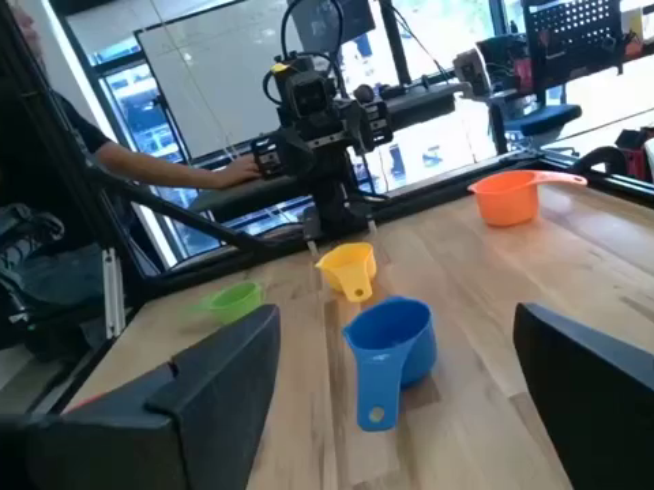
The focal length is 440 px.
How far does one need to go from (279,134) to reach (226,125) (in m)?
2.872

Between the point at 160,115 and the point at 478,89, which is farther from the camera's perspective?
the point at 160,115

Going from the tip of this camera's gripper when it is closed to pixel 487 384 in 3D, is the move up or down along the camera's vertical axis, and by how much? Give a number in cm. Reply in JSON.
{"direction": "down", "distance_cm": 8.9}

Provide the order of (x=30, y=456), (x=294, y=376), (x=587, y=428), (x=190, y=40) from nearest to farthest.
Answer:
1. (x=30, y=456)
2. (x=587, y=428)
3. (x=294, y=376)
4. (x=190, y=40)

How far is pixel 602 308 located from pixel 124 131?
12.245 ft

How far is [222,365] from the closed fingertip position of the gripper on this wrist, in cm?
4.9

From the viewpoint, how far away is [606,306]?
364 mm

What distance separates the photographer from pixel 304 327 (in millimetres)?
517

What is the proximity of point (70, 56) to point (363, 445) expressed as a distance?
3.731 metres

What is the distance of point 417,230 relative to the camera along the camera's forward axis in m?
0.680

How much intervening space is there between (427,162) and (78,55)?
103.70 inches

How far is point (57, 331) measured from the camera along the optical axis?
816 millimetres

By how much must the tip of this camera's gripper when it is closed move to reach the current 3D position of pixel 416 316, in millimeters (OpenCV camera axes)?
(61, 45, 284)

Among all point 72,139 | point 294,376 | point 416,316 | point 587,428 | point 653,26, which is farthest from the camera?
point 653,26

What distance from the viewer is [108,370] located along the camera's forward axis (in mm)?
582

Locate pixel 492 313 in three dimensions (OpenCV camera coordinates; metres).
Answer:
(0.159, 0.066, 0.414)

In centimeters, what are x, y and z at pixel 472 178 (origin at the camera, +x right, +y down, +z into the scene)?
(26.3, -12.0, 78.3)

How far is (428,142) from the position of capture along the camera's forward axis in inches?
126.17

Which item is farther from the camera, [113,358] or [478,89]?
[478,89]

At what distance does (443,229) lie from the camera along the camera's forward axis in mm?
650

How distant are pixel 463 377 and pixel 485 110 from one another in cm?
287.5

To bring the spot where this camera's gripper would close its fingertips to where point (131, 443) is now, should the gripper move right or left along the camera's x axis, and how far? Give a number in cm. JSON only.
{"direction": "left", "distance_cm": 4.1}

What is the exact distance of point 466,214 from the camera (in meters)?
0.673

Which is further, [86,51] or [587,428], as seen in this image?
[86,51]

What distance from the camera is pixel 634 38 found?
217.7cm

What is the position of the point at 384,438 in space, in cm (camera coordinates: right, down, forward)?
(4.3, 14.1, 31.9)

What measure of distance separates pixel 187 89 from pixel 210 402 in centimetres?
346.1
